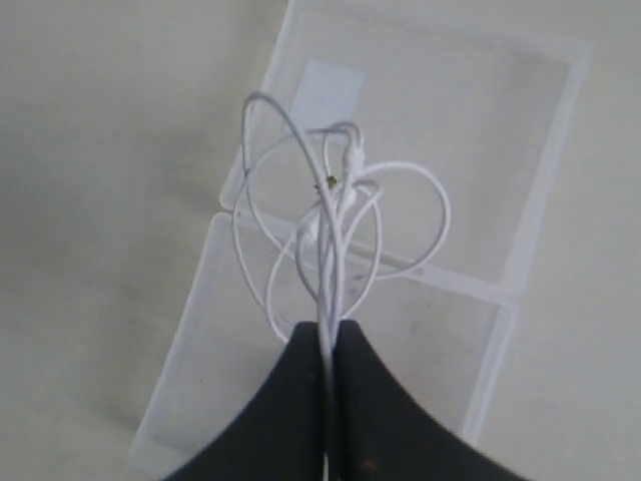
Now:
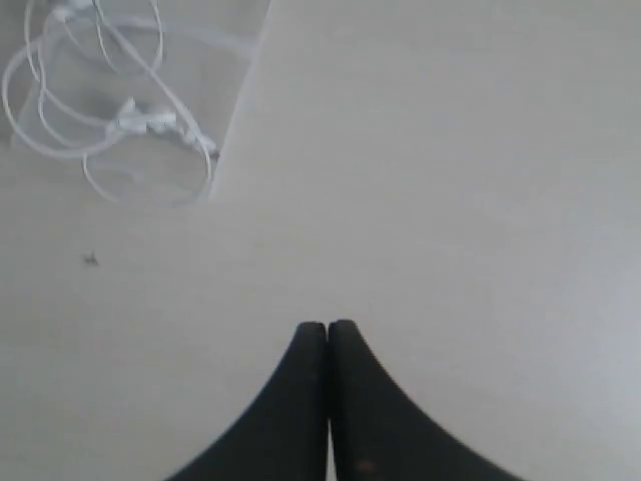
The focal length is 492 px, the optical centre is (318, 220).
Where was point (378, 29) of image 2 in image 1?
out of view
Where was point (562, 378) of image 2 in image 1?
out of view
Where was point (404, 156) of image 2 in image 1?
out of view
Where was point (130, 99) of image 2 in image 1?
hidden
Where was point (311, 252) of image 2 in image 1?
out of view
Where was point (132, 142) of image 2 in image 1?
hidden
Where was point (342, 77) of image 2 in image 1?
out of view
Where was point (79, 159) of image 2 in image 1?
hidden
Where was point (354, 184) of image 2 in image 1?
out of view
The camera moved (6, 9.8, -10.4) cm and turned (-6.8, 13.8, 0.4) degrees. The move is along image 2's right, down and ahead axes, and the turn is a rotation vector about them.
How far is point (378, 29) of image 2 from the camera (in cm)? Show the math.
Match in image 1: out of view, so can't triangulate
Depth by eye ~ 30.4 cm
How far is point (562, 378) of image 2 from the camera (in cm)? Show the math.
Match in image 1: out of view, so can't triangulate
Depth by eye ~ 31.5 cm
